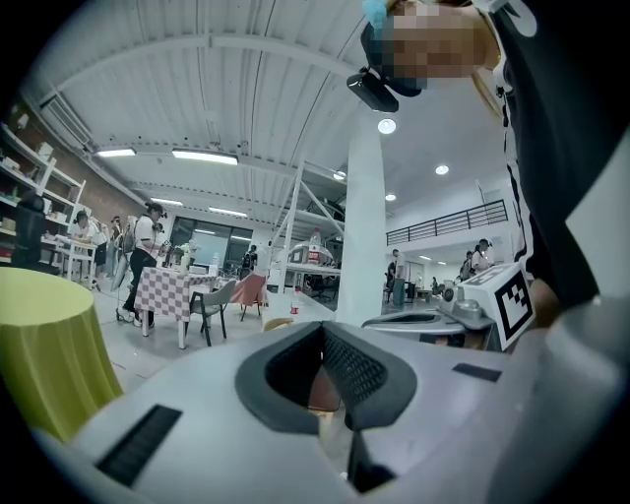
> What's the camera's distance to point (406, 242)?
6.86 meters
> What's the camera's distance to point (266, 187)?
3.32 meters
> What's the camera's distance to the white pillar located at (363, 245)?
1.02 meters
